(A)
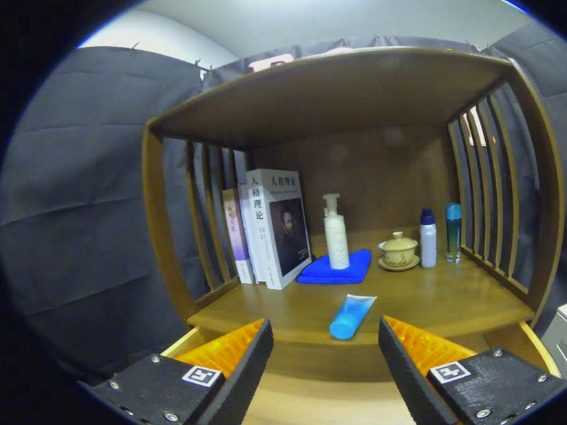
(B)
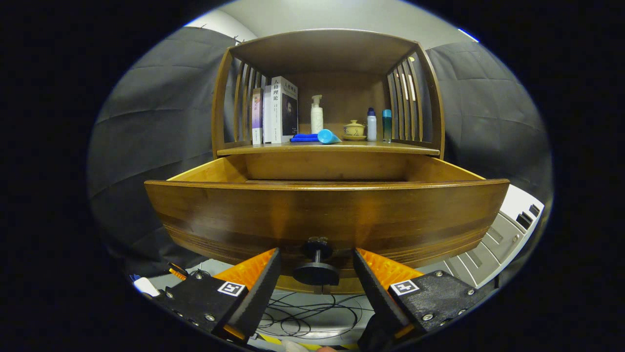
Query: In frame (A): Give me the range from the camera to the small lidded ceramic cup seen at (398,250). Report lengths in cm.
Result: It's about 39 centimetres away.
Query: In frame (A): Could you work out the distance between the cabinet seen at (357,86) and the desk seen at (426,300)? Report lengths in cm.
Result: Estimated: 38 centimetres.
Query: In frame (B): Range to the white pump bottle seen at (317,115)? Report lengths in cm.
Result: About 52 centimetres from the camera.
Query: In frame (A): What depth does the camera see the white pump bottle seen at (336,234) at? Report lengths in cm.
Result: I'd say 46 centimetres.
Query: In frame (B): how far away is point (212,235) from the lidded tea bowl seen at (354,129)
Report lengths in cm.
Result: Roughly 52 centimetres in a straight line.
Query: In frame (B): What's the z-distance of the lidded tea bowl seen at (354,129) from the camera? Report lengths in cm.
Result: The lidded tea bowl seen at (354,129) sits about 51 centimetres away.
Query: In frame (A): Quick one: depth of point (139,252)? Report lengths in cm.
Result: 79 centimetres, roughly.
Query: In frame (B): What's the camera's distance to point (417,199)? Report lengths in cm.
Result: The depth is 12 centimetres.
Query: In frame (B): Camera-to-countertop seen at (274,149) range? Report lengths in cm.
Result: Roughly 32 centimetres from the viewpoint.
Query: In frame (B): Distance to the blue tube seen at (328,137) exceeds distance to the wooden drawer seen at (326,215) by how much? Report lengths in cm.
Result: Approximately 19 centimetres.
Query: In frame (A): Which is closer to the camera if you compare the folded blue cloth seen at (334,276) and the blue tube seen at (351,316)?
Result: Pretty sure it's the blue tube.
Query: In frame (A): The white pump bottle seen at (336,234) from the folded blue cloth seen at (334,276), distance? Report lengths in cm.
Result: About 10 centimetres apart.
